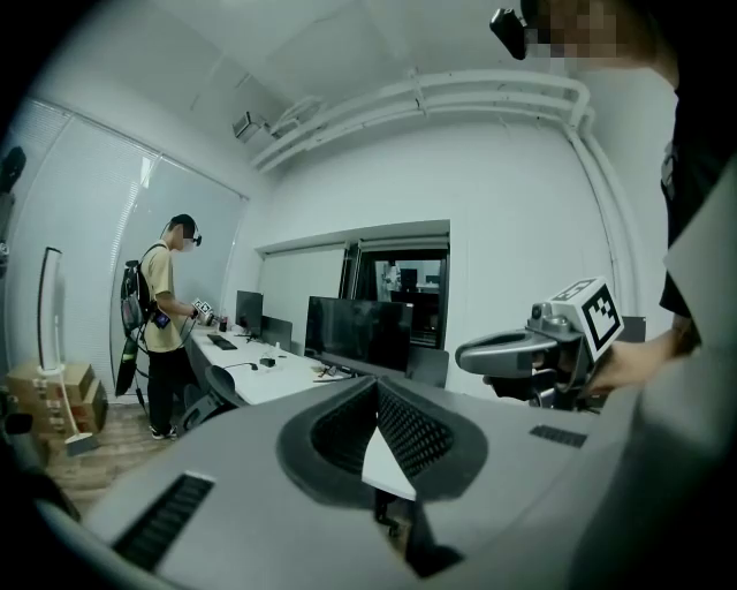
Question: For this image, is the point at column 281, row 341 less than 2.7 m away from the camera? Write 1 for yes and 0 for no.
Answer: 1

Question: Quick check: how far is the point at column 234, row 171 from the point at column 489, row 332 in m?
Answer: 2.85

Question: Pick the farther one: the point at column 357, row 189 or the point at column 447, row 274.
Answer: point at column 357, row 189

Question: Which lies at the greater depth: the point at column 441, row 237 or the point at column 234, row 171?
Answer: point at column 234, row 171

